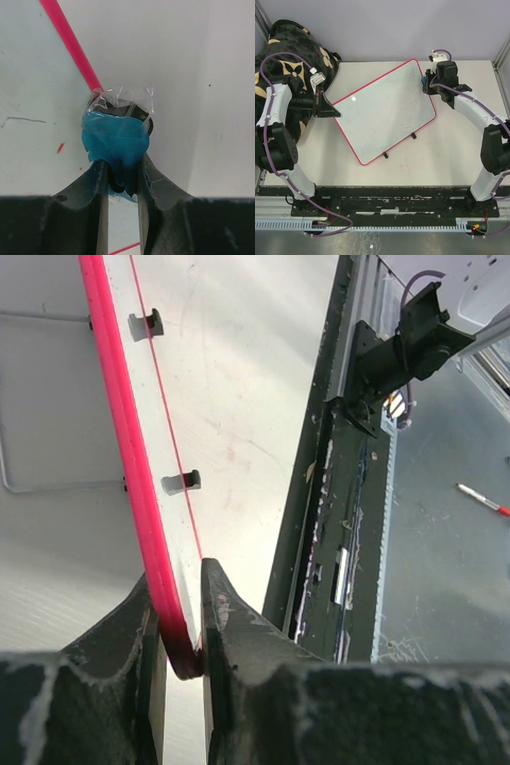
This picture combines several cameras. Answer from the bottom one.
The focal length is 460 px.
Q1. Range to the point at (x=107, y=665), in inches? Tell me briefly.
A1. From the lens, the point at (x=107, y=665) is about 2.7 inches away.

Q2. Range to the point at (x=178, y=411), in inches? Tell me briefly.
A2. From the lens, the point at (x=178, y=411) is about 17.6 inches away.

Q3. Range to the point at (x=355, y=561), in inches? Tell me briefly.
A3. From the lens, the point at (x=355, y=561) is about 22.3 inches away.

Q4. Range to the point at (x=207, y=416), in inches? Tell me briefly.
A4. From the lens, the point at (x=207, y=416) is about 18.6 inches away.

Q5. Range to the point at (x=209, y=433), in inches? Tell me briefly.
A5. From the lens, the point at (x=209, y=433) is about 18.4 inches away.

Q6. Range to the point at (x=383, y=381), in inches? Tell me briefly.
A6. From the lens, the point at (x=383, y=381) is about 26.3 inches away.

